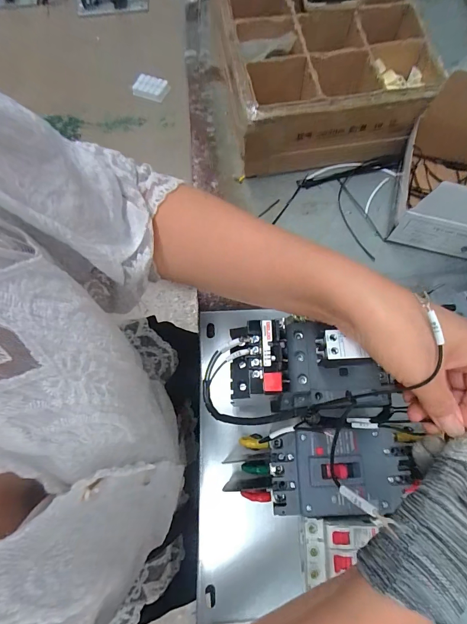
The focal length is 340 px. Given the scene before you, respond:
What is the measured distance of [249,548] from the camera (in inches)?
17.49

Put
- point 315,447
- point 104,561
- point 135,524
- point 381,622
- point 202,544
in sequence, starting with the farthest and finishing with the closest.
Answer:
point 202,544 > point 315,447 > point 135,524 > point 104,561 > point 381,622

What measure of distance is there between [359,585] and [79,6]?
2177 mm

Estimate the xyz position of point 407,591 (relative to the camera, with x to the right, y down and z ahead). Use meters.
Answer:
(0.099, 0.158, 0.180)

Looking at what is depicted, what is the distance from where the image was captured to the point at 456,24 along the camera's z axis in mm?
682

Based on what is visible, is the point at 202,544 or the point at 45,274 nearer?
the point at 45,274

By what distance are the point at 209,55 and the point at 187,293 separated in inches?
27.63

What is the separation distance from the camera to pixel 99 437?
20.9cm

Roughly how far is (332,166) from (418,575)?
499mm

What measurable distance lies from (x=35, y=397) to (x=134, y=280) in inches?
4.32

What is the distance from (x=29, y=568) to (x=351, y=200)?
0.51m

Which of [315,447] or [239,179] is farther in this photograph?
[239,179]

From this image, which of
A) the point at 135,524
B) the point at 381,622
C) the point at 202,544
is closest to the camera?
the point at 381,622

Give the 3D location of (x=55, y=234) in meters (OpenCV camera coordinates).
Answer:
(-0.103, -0.045, 0.210)

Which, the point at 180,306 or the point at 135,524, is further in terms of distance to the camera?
the point at 180,306

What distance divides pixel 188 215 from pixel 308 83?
318 mm

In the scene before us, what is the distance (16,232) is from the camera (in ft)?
0.64

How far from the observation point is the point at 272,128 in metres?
0.44

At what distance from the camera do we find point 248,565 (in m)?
0.43

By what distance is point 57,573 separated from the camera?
176 mm

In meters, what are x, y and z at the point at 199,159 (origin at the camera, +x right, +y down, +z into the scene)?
(-0.049, -0.236, 0.535)

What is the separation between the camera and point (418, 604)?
0.578 feet

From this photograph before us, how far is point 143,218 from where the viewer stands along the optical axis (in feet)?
0.89
